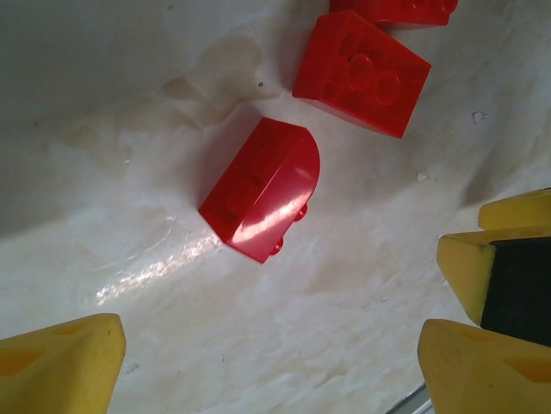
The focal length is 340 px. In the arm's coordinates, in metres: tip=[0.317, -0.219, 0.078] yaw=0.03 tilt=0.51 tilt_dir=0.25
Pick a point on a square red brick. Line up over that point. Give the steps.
Square red brick: at (362, 73)
Spot straight below the gripper: (202, 246)
Offset right in the image ~ 0.058 m
Offset up in the image ~ 0.069 m
Image right, in the arm's axes = (cos(yaw), sin(yaw)) = (cos(0.03), sin(0.03)) = (1.000, 0.030)
Image up, in the arm's axes = (-sin(yaw), cos(yaw)) = (-0.030, 1.000)
Move = offset right * image right + offset up * image up = 0.058 * (1.000, 0.030) + 0.069 * (-0.030, 1.000) = (0.056, 0.071) m
Goal = tip + move = (0.317, -0.219) + (0.056, 0.071) = (0.373, -0.148) m
Length of the move = sqrt(0.056**2 + 0.071**2) = 0.090 m
Lined up before moving (within 0.02 m)? 0.090 >= 0.02, so no
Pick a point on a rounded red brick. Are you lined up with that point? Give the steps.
Rounded red brick: at (263, 190)
Spot straight below the gripper: (202, 246)
Offset right in the image ~ 0.013 m
Offset up in the image ~ 0.032 m
Image right, in the arm's axes = (cos(yaw), sin(yaw)) = (cos(0.03), sin(0.03)) = (1.000, 0.030)
Image up, in the arm's axes = (-sin(yaw), cos(yaw)) = (-0.030, 1.000)
Move = offset right * image right + offset up * image up = 0.013 * (1.000, 0.030) + 0.032 * (-0.030, 1.000) = (0.012, 0.032) m
Goal = tip + move = (0.317, -0.219) + (0.012, 0.032) = (0.329, -0.187) m
Length of the move = sqrt(0.012**2 + 0.032**2) = 0.034 m
Lined up (within 0.02 m)? 0.034 >= 0.02, so no
